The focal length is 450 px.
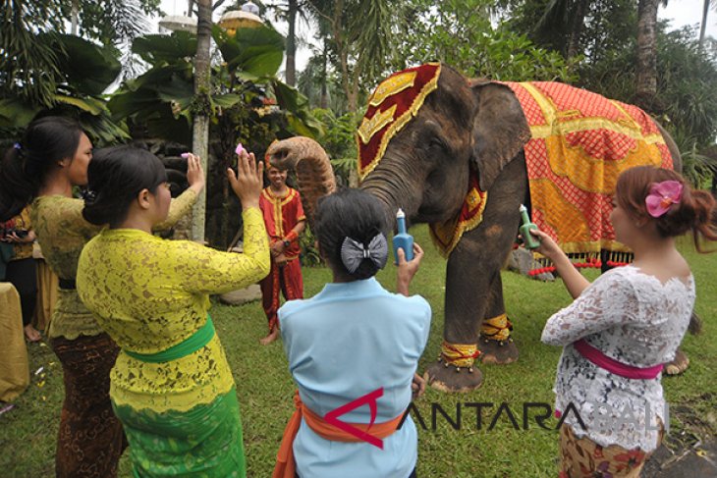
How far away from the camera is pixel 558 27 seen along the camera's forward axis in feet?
40.9

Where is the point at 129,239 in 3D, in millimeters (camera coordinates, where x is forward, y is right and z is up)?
(1493, -756, -3)

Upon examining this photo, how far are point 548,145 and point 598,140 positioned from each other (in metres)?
0.39

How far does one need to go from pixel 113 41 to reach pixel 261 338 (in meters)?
7.08

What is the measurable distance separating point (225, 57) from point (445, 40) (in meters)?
4.41

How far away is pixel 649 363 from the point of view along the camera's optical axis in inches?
61.7

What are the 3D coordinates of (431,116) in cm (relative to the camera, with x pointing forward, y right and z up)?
(298, 48, 81)

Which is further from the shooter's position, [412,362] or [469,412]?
[469,412]

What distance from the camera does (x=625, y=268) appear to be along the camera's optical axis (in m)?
1.54

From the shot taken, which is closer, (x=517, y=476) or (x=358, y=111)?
(x=517, y=476)

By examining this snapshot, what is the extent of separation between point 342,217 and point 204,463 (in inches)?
42.5

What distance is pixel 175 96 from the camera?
5.42m

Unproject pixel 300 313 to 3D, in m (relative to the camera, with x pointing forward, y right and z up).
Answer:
(1.32, -0.17, -0.22)

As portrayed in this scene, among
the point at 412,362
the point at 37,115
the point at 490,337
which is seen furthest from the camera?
the point at 37,115

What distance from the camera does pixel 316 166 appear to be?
244 centimetres

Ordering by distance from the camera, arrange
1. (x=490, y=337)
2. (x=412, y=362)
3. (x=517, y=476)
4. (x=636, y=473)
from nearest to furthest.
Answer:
(x=412, y=362) < (x=636, y=473) < (x=517, y=476) < (x=490, y=337)

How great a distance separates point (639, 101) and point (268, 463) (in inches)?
388

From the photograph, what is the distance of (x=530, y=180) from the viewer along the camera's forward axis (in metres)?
3.39

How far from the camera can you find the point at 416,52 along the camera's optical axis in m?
9.06

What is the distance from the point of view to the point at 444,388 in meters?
3.25

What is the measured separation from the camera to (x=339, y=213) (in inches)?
49.8

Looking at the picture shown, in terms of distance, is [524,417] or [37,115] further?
[37,115]

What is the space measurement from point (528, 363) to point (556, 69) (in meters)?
6.38
